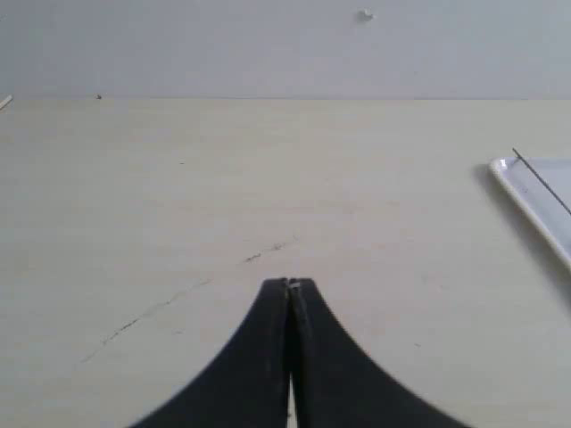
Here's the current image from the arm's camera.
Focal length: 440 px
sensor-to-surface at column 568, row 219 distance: 42.5 centimeters
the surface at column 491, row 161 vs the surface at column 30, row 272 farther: the surface at column 491, row 161
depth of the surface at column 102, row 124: 58.9 centimeters
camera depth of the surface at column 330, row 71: 67.1 centimeters
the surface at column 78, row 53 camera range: 62.0 centimeters
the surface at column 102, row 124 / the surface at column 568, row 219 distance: 55.3 centimeters
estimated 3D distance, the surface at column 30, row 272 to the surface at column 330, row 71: 48.5 centimeters
